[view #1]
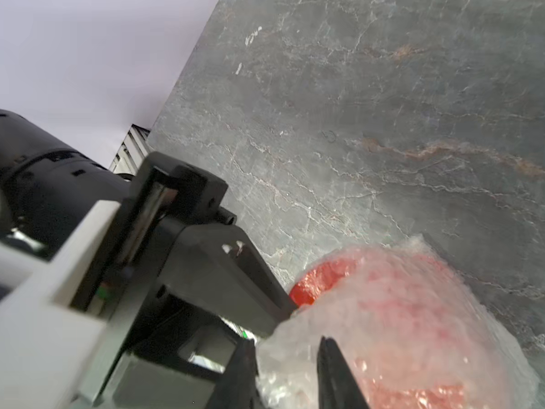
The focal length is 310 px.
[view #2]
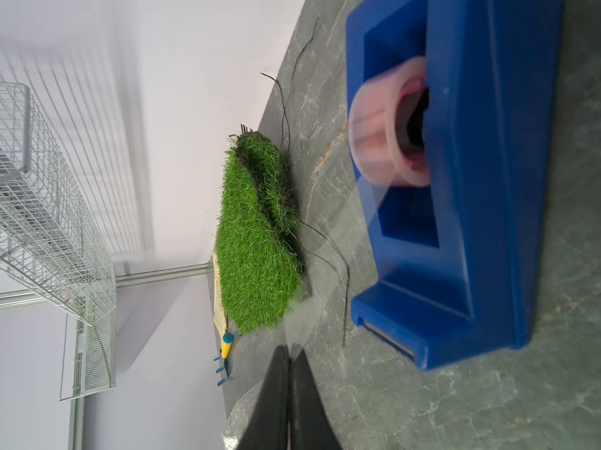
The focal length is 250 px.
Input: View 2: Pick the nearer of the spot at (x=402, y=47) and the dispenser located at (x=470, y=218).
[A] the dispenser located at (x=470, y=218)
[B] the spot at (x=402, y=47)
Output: A
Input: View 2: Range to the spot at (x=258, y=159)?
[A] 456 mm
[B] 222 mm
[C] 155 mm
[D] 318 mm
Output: D
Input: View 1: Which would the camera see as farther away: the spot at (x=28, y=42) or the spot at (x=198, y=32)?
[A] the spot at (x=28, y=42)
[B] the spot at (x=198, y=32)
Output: B
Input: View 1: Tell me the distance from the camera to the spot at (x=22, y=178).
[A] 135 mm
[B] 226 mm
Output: A
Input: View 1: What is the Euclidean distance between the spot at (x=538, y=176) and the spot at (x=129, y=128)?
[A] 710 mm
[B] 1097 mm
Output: A
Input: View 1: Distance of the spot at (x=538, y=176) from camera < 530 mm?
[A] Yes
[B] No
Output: A
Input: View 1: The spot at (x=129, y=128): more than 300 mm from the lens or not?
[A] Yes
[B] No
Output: A
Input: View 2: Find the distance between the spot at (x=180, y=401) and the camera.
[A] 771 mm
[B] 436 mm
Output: A
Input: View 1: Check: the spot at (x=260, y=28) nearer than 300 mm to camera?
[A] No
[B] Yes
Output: A
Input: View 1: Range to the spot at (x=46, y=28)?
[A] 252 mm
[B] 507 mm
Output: B
